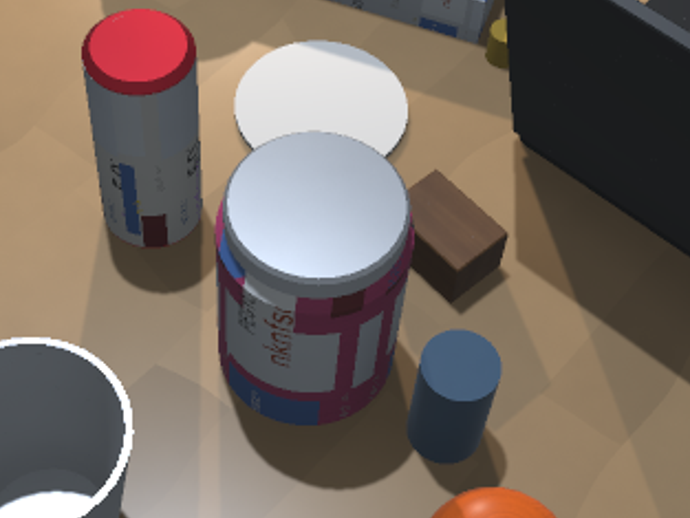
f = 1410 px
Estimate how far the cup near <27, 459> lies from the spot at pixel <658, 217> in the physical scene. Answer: Around 34.8 centimeters, point to point.
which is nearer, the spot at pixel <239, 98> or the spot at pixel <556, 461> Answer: Closer: the spot at pixel <556, 461>
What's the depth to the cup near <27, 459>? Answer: About 66.0 centimeters from the camera.
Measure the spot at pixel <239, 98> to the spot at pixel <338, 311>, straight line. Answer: Approximately 23.8 centimeters.
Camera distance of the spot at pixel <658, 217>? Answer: About 74.9 centimeters from the camera.
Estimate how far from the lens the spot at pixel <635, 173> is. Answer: I'd say 72.0 centimeters.
